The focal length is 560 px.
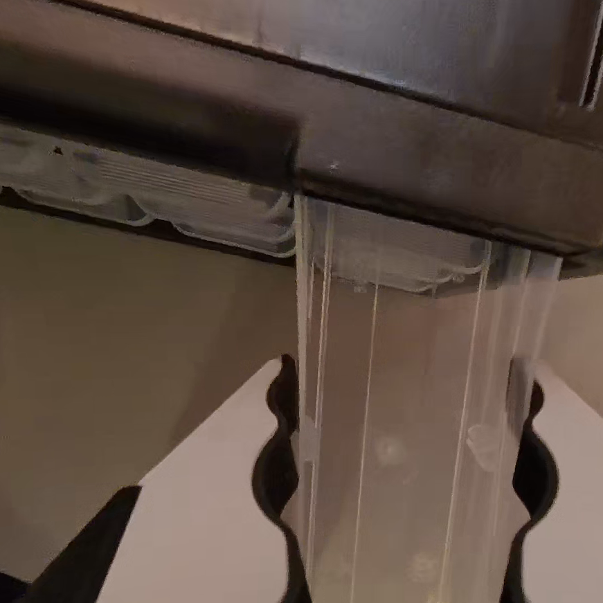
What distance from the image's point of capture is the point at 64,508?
308 millimetres

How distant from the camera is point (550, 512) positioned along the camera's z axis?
0.247ft

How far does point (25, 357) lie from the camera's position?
312 millimetres

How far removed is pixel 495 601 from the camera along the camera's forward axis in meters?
0.25

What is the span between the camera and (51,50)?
91mm

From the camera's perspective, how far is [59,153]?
0.14m

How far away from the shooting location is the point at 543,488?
0.09 meters

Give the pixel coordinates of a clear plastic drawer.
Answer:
(397, 434)

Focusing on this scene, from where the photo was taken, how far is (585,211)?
0.286 feet
